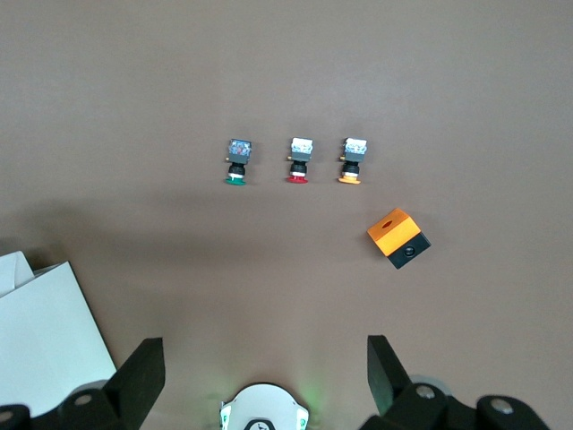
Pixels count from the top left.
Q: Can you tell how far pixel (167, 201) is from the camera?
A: About 25.7 inches from the camera.
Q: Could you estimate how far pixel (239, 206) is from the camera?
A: That's 25.7 inches.
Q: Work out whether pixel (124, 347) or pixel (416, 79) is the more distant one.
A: I think pixel (124, 347).
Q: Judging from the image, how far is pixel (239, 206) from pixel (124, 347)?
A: 15.6 inches
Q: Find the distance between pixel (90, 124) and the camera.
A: Approximately 24.5 inches.
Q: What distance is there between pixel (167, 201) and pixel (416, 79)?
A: I get 19.6 inches.
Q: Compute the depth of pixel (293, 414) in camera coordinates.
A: 28.0 inches, roughly.
